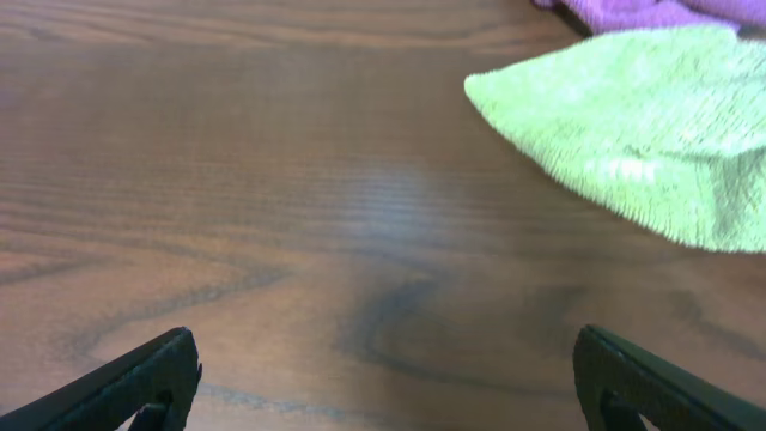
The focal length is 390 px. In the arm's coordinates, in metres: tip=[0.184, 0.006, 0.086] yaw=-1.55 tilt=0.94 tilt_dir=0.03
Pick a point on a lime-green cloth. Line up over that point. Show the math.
Lime-green cloth: pixel (631, 109)
Where the gripper would land: (382, 393)
Gap right in the image ≈ 0.141 m
Gap up in the image ≈ 0.145 m
Image right, in the arm's axes = (cos(yaw), sin(yaw)) = (cos(-1.55), sin(-1.55)) = (0.021, -1.000)
Image up, in the arm's axes = (-sin(yaw), cos(yaw)) = (1.000, 0.021)
Move = gap right × image right + gap up × image up = 0.141 × (0.021, -1.000) + 0.145 × (1.000, 0.021) = (0.148, -0.138) m
Goal = tip + move = (0.184, 0.006) + (0.148, -0.138) = (0.332, -0.132) m
Distance to move = √(0.148² + (-0.138)²) = 0.202 m
Lined up to begin with (within 0.02 m)? 0.202 ≥ 0.02, so no
